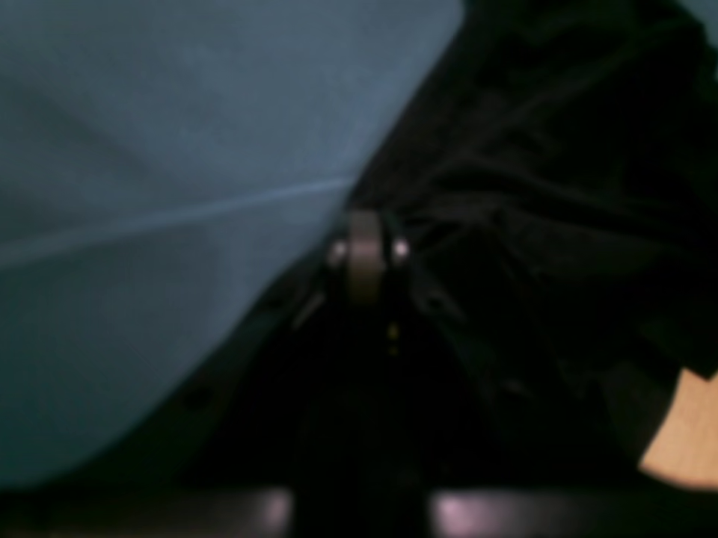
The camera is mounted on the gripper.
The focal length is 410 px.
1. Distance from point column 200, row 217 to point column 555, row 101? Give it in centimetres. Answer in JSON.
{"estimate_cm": 17.2}
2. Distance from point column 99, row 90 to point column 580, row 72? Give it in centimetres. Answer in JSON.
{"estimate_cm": 22.1}
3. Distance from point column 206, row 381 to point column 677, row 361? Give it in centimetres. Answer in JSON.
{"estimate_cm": 21.8}
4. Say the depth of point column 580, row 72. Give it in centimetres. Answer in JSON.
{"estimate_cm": 20.6}
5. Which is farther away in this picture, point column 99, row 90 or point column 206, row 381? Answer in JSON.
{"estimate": "point column 99, row 90"}
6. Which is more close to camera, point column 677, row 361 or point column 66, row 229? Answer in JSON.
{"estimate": "point column 66, row 229"}
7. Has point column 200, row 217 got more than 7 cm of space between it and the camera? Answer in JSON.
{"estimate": true}
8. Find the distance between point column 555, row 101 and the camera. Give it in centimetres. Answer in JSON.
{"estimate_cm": 19.5}
